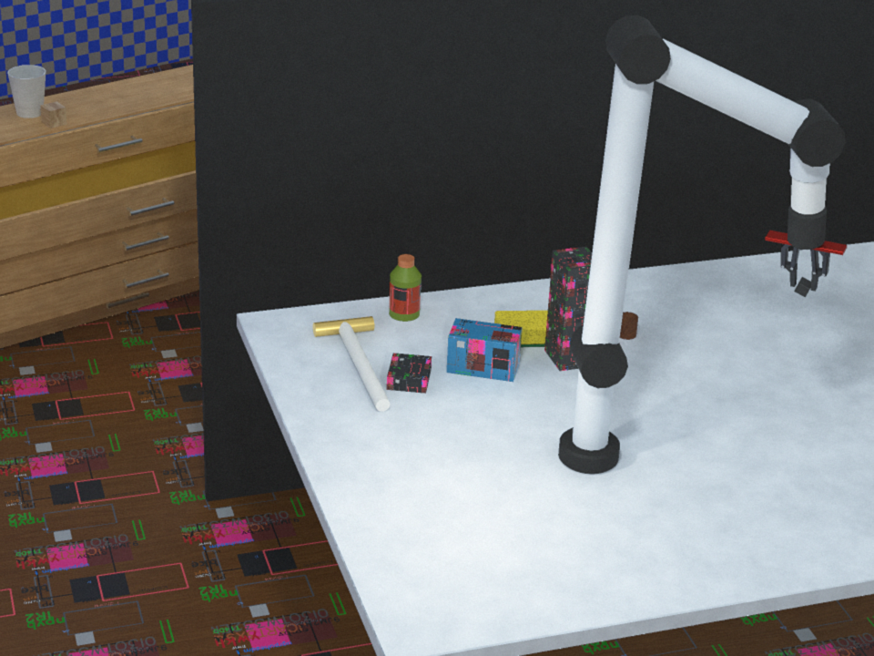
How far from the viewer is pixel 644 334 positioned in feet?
10.917

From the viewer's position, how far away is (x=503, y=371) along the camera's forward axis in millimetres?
3154

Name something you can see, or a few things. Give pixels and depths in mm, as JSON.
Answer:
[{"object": "cylinder", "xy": [628, 325], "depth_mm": 3294}]

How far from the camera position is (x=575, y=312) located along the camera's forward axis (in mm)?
3147

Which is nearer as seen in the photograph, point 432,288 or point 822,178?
point 822,178

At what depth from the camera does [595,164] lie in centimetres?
378.7

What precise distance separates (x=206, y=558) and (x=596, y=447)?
1.139m

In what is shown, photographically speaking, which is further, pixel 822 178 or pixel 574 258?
pixel 574 258

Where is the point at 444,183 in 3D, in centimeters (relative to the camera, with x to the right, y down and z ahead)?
(1.6, -29.9, 369.9)

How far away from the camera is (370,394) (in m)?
3.077

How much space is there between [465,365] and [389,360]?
14.4 centimetres

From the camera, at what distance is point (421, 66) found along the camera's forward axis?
139.84 inches

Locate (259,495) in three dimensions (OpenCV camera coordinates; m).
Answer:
(-0.390, 0.368, 3.938)

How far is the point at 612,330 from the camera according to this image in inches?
110.62

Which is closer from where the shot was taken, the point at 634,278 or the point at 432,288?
the point at 634,278

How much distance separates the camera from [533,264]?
3864mm

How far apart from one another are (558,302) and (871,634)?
1.035 meters

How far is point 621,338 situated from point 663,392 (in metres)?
0.194
